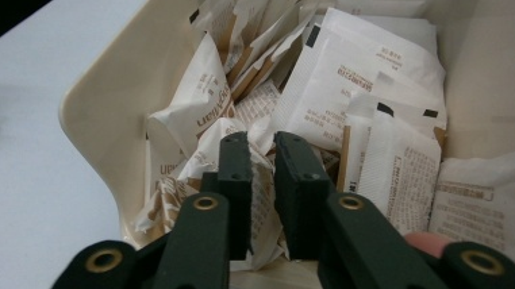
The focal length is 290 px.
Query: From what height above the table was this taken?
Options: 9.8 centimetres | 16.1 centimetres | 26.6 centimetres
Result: 16.1 centimetres
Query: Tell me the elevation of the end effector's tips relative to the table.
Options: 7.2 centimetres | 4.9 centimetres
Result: 7.2 centimetres
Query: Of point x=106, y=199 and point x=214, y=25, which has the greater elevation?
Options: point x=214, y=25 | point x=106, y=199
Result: point x=214, y=25
